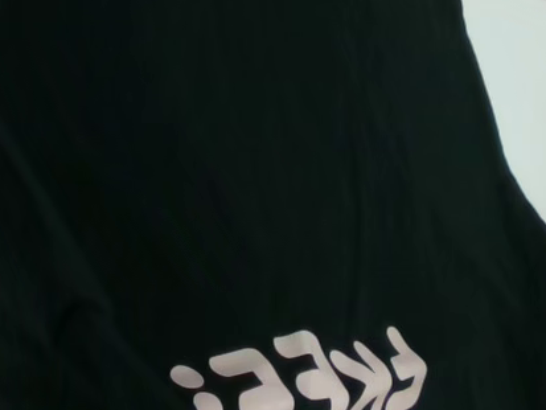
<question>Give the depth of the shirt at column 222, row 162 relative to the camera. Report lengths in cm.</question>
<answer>38 cm</answer>
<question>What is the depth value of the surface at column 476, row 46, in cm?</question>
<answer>63 cm</answer>
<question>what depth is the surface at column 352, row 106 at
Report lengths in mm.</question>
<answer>472 mm</answer>
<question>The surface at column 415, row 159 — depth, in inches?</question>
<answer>20 in</answer>
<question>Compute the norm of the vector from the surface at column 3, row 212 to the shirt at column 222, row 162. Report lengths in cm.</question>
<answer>12 cm</answer>
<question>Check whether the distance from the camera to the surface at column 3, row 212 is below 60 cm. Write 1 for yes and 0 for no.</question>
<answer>1</answer>
